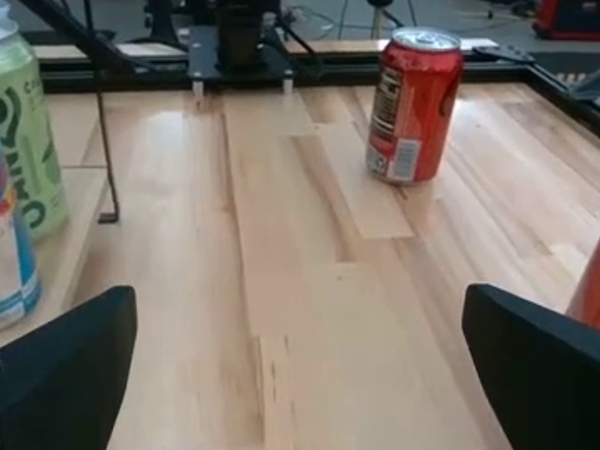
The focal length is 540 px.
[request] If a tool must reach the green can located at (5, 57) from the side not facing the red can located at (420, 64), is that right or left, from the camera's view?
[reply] Left.
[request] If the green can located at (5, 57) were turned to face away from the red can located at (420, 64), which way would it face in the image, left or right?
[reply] Left.
